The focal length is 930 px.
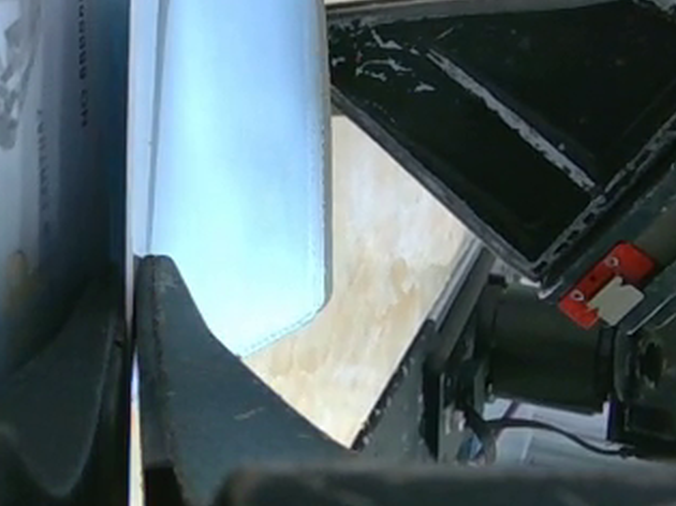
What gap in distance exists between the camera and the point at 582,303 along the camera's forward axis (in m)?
0.21

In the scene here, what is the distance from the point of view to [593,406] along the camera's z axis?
50.4cm

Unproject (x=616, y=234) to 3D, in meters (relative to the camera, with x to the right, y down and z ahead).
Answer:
(0.053, -0.004, 0.199)

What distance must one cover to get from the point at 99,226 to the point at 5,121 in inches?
1.12

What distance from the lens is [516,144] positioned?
0.21 metres

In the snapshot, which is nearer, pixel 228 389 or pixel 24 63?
pixel 228 389

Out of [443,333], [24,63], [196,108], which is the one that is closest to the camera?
[24,63]

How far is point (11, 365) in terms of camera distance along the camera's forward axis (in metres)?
0.12

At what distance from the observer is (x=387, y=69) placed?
8.59 inches

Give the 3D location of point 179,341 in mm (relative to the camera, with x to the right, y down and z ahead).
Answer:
(-18, 10, 105)

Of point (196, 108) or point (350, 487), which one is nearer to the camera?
point (350, 487)

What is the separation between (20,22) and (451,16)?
119 millimetres

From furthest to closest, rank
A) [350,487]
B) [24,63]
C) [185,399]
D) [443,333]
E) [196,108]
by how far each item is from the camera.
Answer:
1. [443,333]
2. [196,108]
3. [24,63]
4. [185,399]
5. [350,487]

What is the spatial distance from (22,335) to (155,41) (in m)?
0.06

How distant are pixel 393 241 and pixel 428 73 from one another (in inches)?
6.25

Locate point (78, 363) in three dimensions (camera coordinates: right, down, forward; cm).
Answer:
(-2.7, 1.2, 9.6)

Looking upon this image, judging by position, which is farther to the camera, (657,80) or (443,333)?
(443,333)

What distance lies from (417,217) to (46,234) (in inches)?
11.33

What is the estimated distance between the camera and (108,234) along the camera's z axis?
0.14m

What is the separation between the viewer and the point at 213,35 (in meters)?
0.17

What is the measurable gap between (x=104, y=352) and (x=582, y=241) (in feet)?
0.43

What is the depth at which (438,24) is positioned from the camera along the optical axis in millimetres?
211

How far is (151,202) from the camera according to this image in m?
0.16
